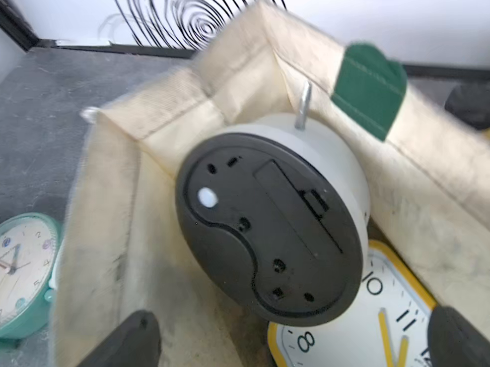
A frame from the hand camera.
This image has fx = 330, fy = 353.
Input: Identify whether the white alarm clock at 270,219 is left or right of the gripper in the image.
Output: left
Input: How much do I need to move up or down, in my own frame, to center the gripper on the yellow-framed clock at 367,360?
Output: down 11.5 centimeters
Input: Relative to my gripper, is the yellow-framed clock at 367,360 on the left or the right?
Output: right
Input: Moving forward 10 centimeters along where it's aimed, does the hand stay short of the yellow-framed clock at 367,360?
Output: nope
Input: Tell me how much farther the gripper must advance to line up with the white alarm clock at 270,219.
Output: ~7.9 centimeters
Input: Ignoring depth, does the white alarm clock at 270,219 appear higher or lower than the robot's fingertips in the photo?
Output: higher
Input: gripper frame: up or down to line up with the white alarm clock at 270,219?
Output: down
